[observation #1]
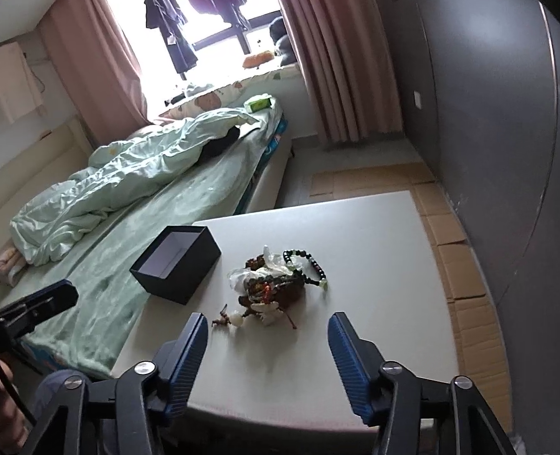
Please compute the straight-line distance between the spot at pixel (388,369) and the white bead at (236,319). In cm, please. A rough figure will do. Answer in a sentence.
The distance of the spot at pixel (388,369) from the white bead at (236,319) is about 25 centimetres.
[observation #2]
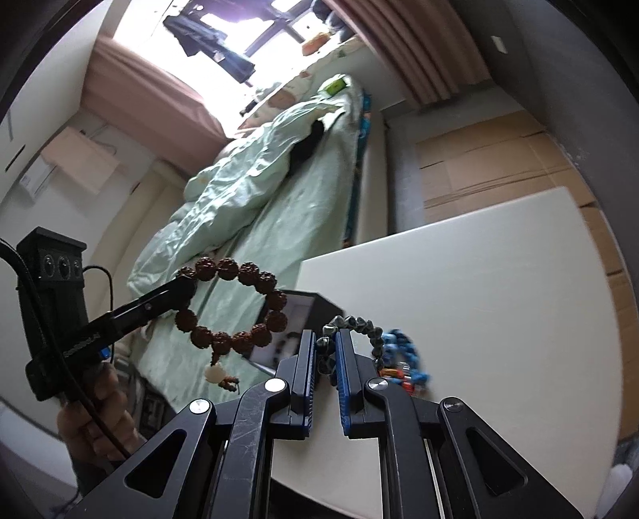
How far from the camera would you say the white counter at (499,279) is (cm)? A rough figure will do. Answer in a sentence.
Measured from the camera, the white counter at (499,279) is 20 centimetres away.
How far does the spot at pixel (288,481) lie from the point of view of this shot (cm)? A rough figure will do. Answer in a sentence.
The spot at pixel (288,481) is at a depth of 23 centimetres.
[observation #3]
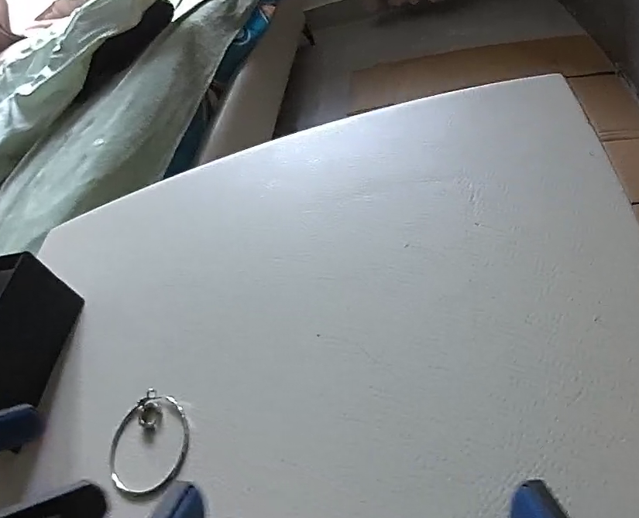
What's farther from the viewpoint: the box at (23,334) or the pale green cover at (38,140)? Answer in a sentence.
Of the box at (23,334) and the pale green cover at (38,140), the one with the larger depth is the pale green cover.
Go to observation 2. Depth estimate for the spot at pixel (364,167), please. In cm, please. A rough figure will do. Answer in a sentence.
The scene depth at the spot at pixel (364,167) is 82 centimetres.
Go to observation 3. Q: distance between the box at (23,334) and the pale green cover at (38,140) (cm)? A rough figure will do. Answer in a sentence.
Taking depth into account, the box at (23,334) and the pale green cover at (38,140) are 53 centimetres apart.
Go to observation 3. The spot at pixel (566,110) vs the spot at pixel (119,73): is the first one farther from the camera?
No
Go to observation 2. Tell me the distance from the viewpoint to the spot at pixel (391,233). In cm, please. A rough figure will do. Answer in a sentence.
The camera sees the spot at pixel (391,233) at a depth of 95 centimetres.
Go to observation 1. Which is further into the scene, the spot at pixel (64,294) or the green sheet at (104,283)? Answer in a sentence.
Of the spot at pixel (64,294) and the green sheet at (104,283), the camera is farther from the green sheet at (104,283).
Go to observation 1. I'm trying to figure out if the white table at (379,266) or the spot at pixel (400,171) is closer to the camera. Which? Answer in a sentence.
Between the white table at (379,266) and the spot at pixel (400,171), the one that comes first in depth is the white table at (379,266).
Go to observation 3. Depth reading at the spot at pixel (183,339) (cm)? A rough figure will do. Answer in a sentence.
The spot at pixel (183,339) is at a depth of 24 centimetres.
